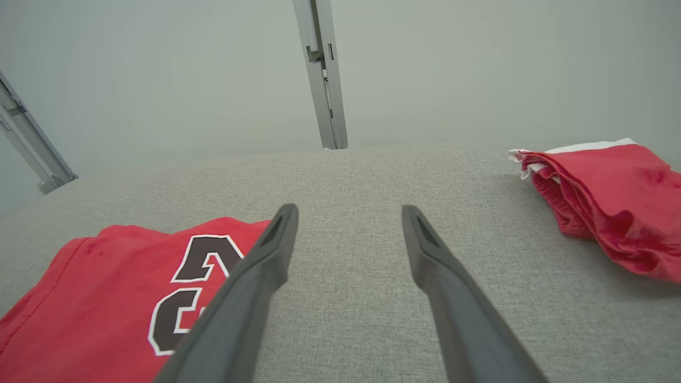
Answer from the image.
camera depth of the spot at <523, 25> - 540 millimeters
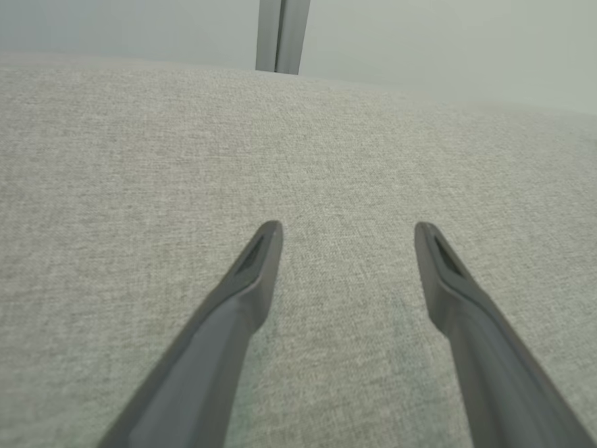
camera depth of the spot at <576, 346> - 117 millimeters
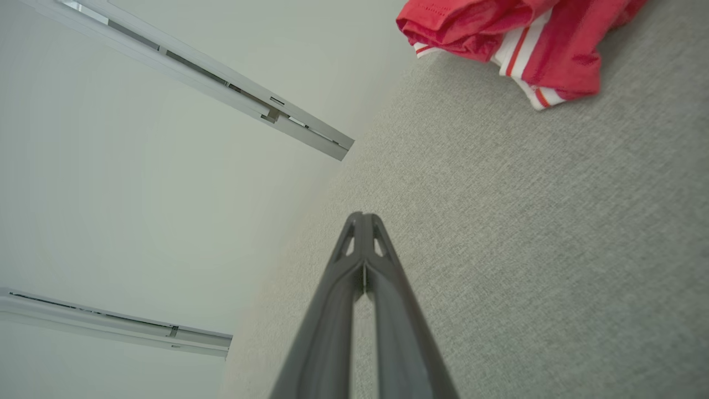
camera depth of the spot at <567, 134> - 147 millimeters
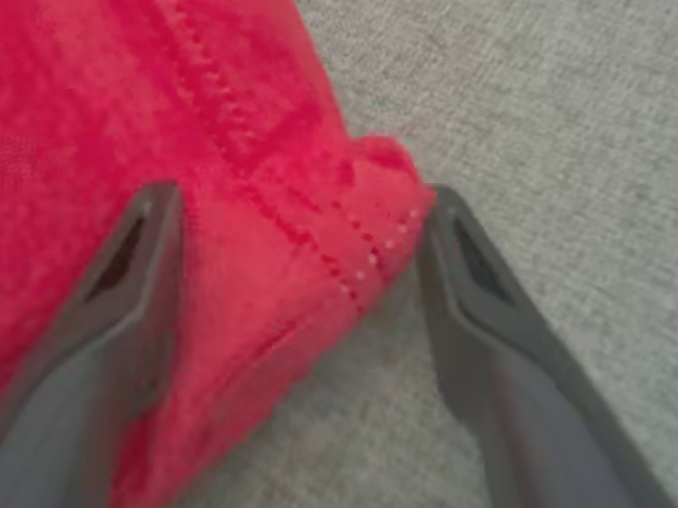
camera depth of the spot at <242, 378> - 95 millimeters
